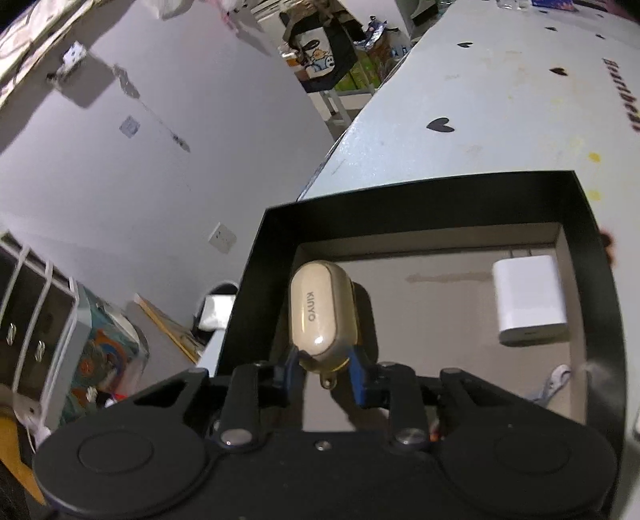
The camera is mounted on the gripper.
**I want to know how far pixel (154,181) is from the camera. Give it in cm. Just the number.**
79.0

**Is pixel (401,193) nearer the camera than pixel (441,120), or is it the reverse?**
pixel (401,193)

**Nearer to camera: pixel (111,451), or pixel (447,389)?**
pixel (111,451)

